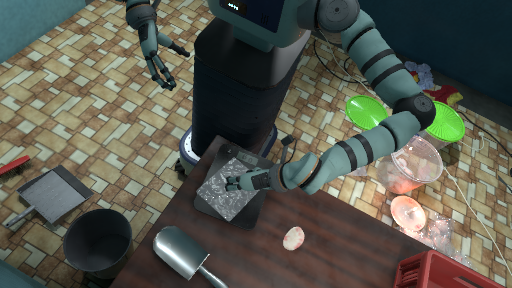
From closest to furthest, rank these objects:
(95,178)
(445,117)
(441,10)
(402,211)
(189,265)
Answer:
(189,265) < (95,178) < (402,211) < (445,117) < (441,10)

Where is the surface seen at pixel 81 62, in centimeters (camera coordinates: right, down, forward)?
(-106.4, -49.7, 200.4)

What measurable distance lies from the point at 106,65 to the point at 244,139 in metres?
1.235

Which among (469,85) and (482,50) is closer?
(482,50)

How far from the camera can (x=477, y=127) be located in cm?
238.0

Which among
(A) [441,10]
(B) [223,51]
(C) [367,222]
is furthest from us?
(A) [441,10]

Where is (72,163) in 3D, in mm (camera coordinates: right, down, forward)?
(-926, 98, 1659)

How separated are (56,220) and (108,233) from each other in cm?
22.8

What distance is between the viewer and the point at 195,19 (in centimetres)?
240.9

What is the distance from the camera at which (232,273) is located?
78.4 centimetres

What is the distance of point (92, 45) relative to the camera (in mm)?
2091

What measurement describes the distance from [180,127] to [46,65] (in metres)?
0.885

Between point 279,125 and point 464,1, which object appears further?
point 464,1

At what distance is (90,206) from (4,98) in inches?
32.15

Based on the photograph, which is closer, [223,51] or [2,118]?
[223,51]

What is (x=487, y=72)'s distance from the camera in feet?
8.102

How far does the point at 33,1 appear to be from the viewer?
74.24 inches

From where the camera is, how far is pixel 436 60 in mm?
2573

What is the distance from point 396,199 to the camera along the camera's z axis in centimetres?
188.8

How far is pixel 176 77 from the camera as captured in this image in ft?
6.841

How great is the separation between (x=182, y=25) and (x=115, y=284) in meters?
2.005

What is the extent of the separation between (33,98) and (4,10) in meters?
0.481

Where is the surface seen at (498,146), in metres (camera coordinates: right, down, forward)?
(1.710, 0.018, 2.318)
